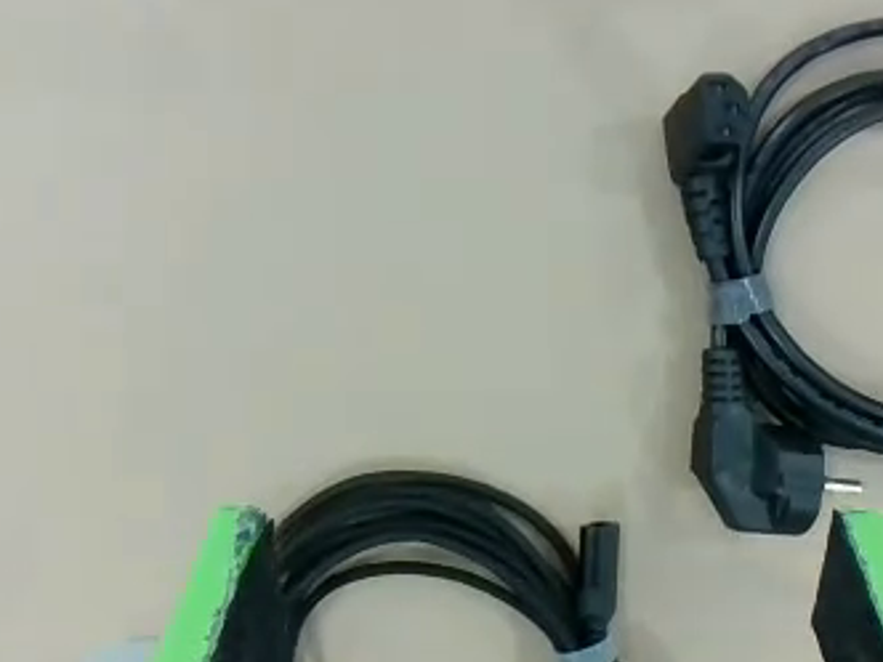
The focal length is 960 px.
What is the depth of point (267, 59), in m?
0.302
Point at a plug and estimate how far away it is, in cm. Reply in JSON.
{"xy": [756, 469], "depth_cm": 29.5}
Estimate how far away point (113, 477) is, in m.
0.317
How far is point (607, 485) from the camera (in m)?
0.322
